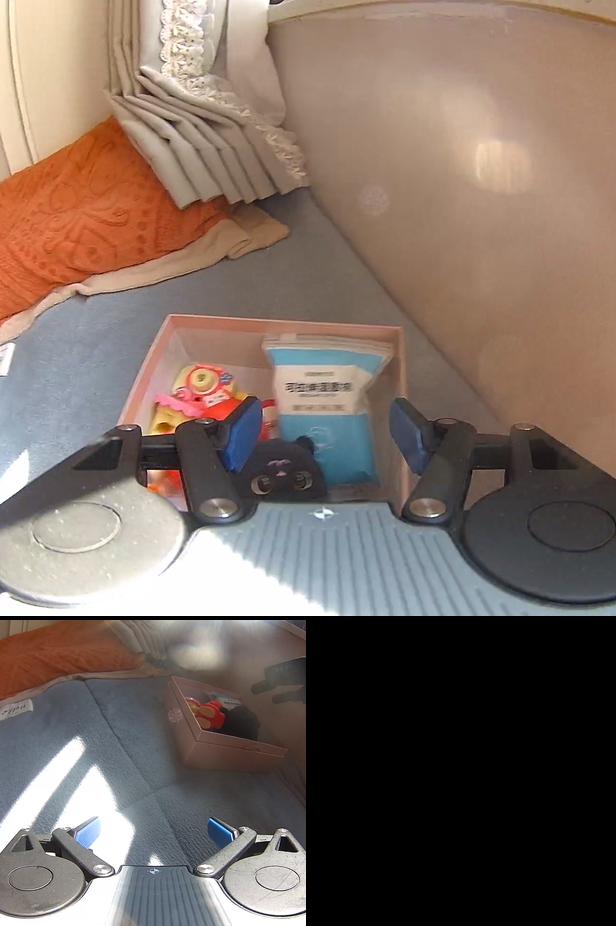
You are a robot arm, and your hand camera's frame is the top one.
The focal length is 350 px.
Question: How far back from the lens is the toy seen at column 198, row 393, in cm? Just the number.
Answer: 22.8

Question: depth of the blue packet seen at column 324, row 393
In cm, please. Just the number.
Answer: 22.3

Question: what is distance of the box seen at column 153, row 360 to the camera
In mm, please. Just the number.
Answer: 240

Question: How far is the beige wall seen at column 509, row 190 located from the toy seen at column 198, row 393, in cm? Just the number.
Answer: 26.2

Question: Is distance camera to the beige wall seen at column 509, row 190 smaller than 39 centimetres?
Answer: Yes.

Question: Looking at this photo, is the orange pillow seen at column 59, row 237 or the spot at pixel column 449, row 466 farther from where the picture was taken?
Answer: orange pillow seen at column 59, row 237

